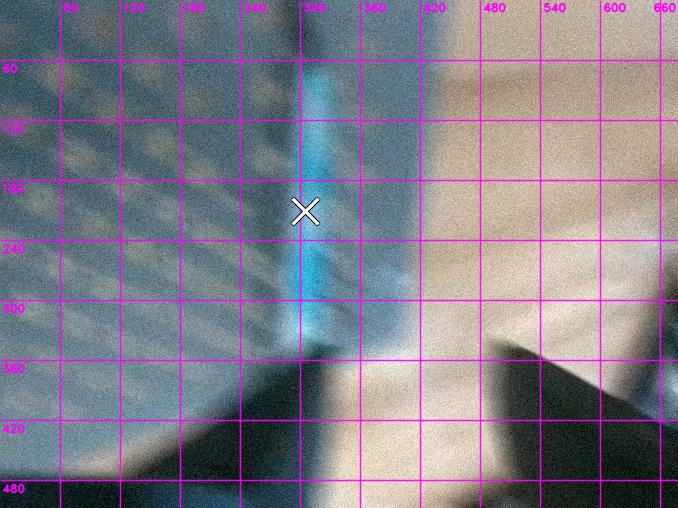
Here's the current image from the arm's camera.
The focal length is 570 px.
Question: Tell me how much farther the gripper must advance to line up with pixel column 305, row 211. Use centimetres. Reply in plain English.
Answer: 4.0 cm more.

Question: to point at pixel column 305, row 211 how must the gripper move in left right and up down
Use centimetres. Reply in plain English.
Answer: Slide 2.7 cm left and 1.9 cm up.

